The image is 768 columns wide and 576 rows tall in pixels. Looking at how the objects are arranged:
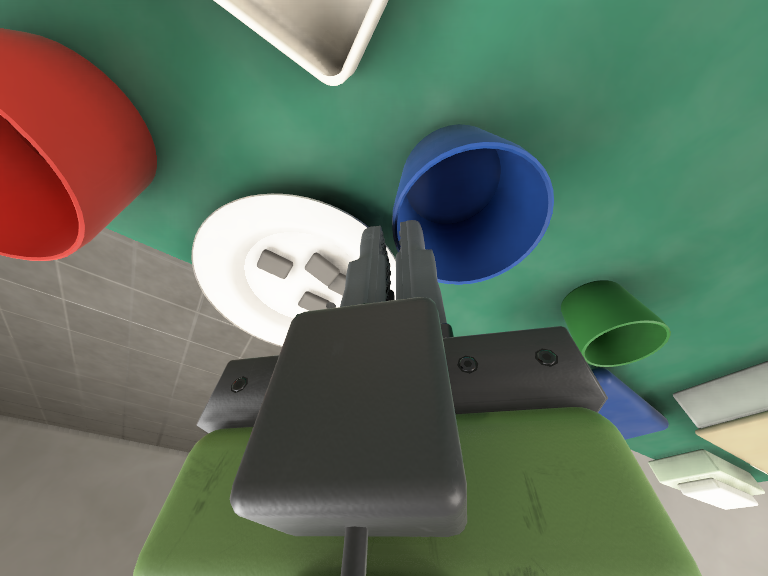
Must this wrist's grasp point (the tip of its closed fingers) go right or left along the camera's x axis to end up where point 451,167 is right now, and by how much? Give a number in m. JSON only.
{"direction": "right", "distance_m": 0.041}

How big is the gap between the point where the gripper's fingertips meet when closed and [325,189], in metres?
0.091

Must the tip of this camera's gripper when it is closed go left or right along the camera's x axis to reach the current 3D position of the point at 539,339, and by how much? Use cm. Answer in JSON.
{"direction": "right", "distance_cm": 3.2}

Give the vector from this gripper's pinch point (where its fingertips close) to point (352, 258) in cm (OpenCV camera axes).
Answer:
(-3.4, -0.2, 9.1)

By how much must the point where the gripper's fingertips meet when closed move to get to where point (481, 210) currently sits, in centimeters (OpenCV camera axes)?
(6.9, -3.6, 5.9)

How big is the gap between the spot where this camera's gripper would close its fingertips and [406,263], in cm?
4.0

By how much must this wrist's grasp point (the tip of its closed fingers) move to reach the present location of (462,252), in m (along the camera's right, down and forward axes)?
(0.051, -0.002, 0.044)

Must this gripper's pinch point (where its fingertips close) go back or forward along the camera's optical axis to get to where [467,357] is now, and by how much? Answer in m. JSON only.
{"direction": "back", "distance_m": 0.088}

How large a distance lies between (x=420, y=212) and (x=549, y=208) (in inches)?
3.73

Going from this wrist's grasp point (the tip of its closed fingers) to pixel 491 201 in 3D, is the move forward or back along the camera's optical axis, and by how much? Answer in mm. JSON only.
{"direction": "forward", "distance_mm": 52}

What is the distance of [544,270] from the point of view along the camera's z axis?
0.848ft

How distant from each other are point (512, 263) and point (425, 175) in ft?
0.285

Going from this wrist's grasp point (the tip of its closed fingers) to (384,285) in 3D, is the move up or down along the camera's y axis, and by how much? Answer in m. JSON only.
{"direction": "down", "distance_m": 0.023}

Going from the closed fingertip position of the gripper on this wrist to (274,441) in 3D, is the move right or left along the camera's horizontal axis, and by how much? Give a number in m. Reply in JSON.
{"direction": "left", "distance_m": 0.022}

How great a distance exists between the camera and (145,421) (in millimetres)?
2481

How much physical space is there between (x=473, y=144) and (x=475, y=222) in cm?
9.4

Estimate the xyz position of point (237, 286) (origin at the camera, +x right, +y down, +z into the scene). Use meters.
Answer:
(-0.140, -0.001, 0.266)

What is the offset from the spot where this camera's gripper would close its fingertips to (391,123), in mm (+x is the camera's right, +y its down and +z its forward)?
(-1, -83, 25)

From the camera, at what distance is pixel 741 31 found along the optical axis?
0.487 ft

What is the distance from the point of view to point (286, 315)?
0.991 ft
